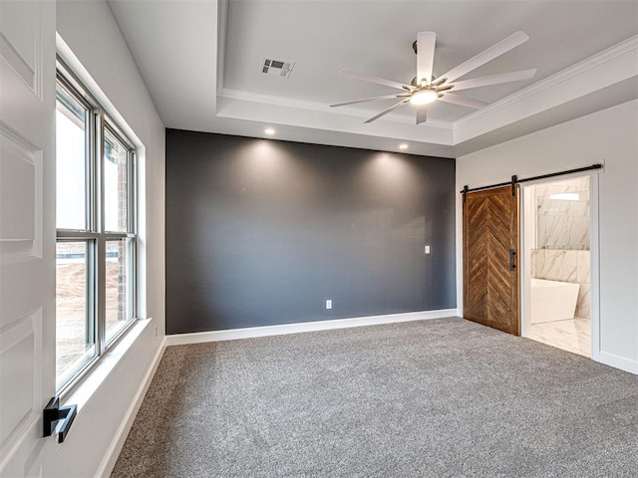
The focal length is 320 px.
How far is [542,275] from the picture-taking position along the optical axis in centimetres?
598

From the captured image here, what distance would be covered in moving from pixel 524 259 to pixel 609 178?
51.0 inches

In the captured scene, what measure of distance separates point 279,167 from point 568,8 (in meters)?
3.12

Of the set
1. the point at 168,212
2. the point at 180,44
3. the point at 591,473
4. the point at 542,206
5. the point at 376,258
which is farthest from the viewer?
the point at 542,206

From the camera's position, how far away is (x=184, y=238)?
3873mm

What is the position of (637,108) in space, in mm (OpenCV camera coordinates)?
(2998, -1234, 2971)

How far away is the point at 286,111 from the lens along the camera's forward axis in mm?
3688

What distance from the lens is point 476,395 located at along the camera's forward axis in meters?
2.54

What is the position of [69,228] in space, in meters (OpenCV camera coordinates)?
(-1.22, -0.05, 1.54)

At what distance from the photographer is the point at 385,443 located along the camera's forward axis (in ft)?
6.47

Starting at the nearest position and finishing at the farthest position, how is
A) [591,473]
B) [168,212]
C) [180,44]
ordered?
1. [591,473]
2. [180,44]
3. [168,212]

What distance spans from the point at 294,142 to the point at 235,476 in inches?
145

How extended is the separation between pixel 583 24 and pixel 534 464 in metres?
3.09

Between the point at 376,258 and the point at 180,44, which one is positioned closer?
the point at 180,44

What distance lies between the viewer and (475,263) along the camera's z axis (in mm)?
4824

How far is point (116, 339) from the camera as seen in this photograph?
217 cm

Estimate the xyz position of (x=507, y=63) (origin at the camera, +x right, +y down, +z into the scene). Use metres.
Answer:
(1.75, -1.63, 2.93)

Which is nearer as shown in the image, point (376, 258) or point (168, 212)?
point (168, 212)

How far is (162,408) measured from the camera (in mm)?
2352

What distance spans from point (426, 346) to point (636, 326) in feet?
6.42

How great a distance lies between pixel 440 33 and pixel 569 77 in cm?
156

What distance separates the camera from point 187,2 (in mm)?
1822
